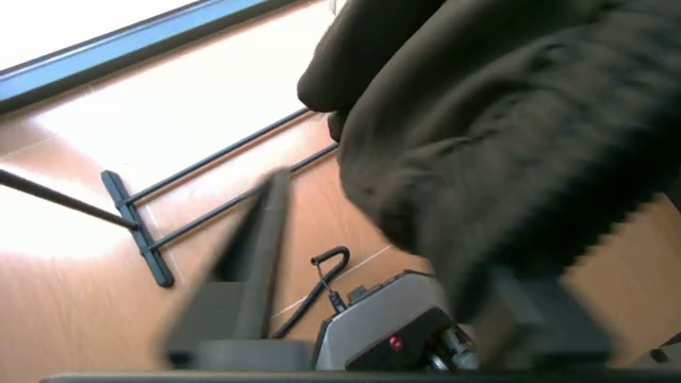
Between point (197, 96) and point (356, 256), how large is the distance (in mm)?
757

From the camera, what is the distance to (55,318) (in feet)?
3.09

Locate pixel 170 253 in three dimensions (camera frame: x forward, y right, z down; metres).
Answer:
(1.033, -0.497, 0.190)

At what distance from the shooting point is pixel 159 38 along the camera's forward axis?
1.16 metres

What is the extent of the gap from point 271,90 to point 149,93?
0.40 m

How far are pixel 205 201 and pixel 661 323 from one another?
1562 millimetres

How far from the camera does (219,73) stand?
120.7cm

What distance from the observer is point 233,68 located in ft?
4.00

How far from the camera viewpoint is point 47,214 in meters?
1.01

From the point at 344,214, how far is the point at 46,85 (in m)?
1.00

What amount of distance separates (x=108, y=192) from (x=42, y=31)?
551 millimetres

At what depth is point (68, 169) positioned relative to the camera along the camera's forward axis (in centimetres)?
104.8

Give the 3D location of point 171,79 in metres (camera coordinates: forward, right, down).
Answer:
(1.175, -0.561, -0.375)

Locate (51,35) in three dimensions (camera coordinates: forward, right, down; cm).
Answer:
(108.7, -89.7, -48.4)

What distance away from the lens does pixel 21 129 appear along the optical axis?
105.6 centimetres

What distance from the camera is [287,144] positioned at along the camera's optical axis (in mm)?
1191

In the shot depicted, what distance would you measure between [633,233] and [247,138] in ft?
4.63

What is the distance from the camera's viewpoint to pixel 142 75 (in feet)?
3.81
